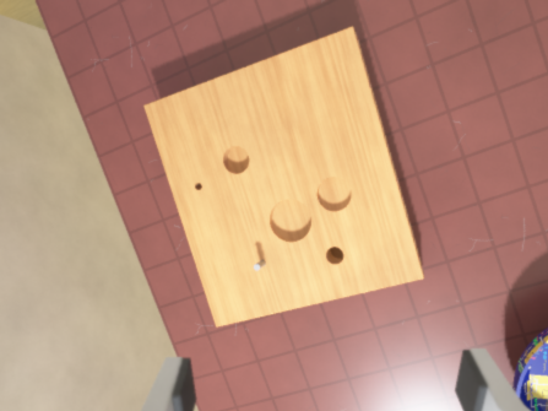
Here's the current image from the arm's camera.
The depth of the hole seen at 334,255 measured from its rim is 2.0 centimetres.
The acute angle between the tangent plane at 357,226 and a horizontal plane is 0 deg.
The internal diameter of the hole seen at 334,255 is 1.3 centimetres.
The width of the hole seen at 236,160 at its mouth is 2.0 centimetres.
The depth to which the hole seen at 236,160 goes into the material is 0.8 centimetres.
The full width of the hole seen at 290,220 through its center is 3.1 centimetres.
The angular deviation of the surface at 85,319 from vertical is 0 deg.
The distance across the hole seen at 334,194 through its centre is 2.4 centimetres.
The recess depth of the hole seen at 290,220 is 0.7 centimetres.
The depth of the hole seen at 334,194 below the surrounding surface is 0.5 centimetres.
